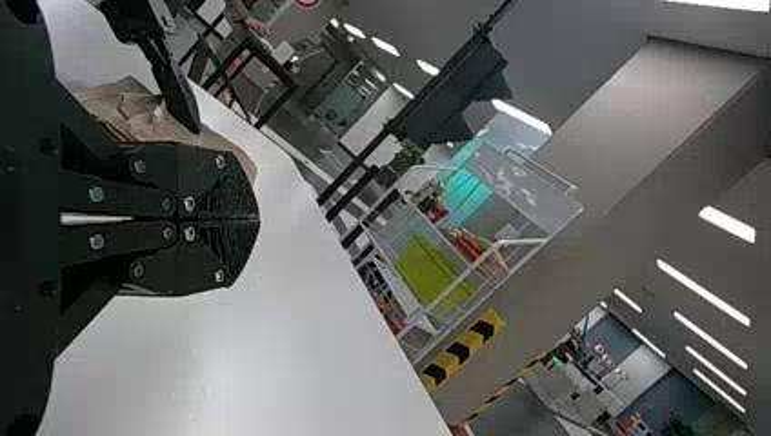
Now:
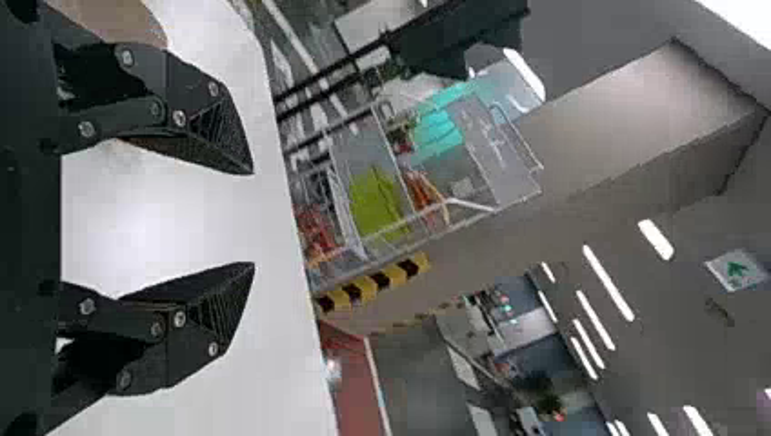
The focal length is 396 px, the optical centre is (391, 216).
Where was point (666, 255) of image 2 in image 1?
[750, 237]
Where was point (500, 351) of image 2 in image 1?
[617, 408]
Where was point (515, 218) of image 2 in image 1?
[570, 245]
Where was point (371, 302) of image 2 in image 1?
[456, 376]
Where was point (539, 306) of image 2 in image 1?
[639, 345]
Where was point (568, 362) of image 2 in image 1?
[702, 401]
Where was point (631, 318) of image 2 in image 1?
[747, 321]
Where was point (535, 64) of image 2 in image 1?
[528, 108]
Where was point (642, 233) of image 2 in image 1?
[711, 223]
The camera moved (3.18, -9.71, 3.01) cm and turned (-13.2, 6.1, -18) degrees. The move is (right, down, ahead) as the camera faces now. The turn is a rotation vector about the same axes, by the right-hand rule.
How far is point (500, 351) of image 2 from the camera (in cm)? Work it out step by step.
Same point in image 1: (617, 408)
Lens distortion: small
Without the rotation = (617, 408) rotated by (13.2, -6.1, 18) degrees = (501, 345)
Disparity in y = 345 − 351 = -6 px, too small to triangulate
Depth by eye ≈ 1195.1 cm
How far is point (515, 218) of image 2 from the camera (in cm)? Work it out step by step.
Same point in image 1: (570, 245)
Lens distortion: small
Without the rotation = (570, 245) rotated by (13.2, -6.1, 18) degrees = (518, 201)
Disparity in y = 201 − 218 = -17 px
Pixels from centre = 201 − 216 = -15 px
Depth = (focal length × move down − pixels from centre × move ahead) / disparity = (396 × (-9.71) − (-15) × 3.01) / (-17) = (-3845.16 − (-45.15)) / (-17) = -3800.01 / (-17) = 223.5 cm
